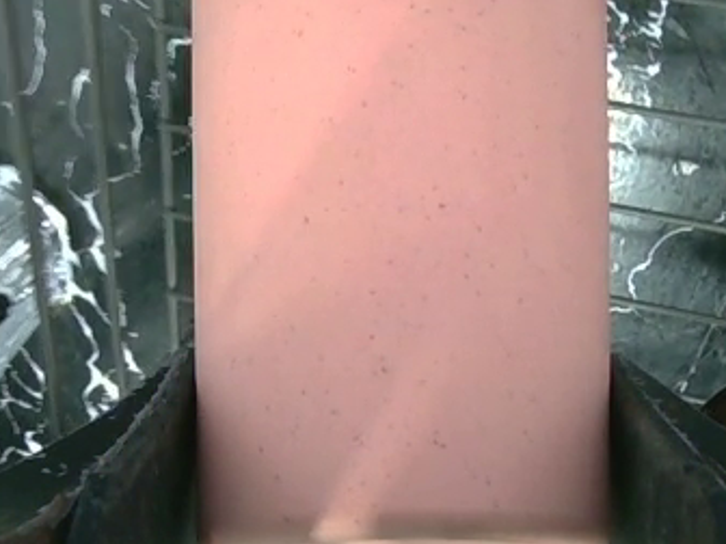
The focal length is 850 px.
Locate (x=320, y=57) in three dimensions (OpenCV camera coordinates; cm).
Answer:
(-0.5, -2.8, 11.2)

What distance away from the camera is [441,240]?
10.9 cm

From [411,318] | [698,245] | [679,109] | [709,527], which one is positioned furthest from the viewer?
[698,245]

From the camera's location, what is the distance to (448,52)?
110mm

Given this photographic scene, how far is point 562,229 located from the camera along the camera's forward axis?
4.54 inches

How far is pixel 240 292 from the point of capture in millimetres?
117

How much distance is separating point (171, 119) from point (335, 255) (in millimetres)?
187

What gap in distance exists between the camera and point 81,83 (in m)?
0.282

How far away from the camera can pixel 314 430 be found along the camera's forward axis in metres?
0.110

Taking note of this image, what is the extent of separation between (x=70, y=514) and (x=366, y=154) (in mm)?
55

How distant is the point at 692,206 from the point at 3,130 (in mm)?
232

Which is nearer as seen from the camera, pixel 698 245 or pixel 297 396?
pixel 297 396

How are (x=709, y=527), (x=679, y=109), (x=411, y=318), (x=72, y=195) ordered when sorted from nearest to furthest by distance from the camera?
(x=709, y=527) < (x=411, y=318) < (x=679, y=109) < (x=72, y=195)

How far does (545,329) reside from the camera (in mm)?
113

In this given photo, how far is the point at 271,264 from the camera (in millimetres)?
114

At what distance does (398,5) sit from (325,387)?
5.1 cm

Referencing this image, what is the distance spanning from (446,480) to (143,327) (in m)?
0.244

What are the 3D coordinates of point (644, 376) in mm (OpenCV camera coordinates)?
(41, 15, 122)

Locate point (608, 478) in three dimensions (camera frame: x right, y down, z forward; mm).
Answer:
(37, 31, 127)

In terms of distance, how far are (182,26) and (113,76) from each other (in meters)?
0.031

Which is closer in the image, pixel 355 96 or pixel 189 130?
pixel 355 96

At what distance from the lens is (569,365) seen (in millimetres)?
115

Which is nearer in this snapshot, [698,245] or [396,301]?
[396,301]
